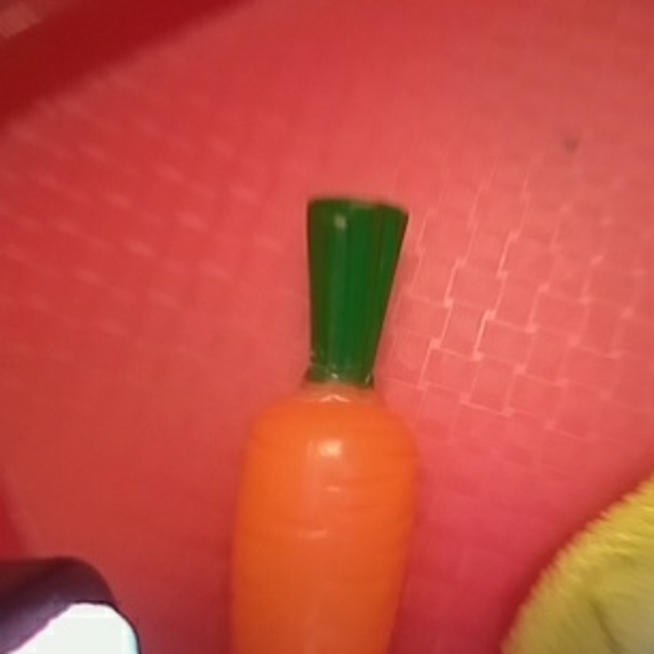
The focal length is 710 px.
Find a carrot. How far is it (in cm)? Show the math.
Location: (330, 473)
Endpoints: (239, 518), (409, 538)
Apparent size = sqrt((409 - 239)^2 + (538 - 518)^2) = 171 px
Real size ≈ 2.7 cm
Distance = focal length * real size / apparent size = 710 * 2.7 / 171 = 11.2 cm
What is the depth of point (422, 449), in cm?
13.2
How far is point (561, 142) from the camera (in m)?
0.137
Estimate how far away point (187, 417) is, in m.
0.134
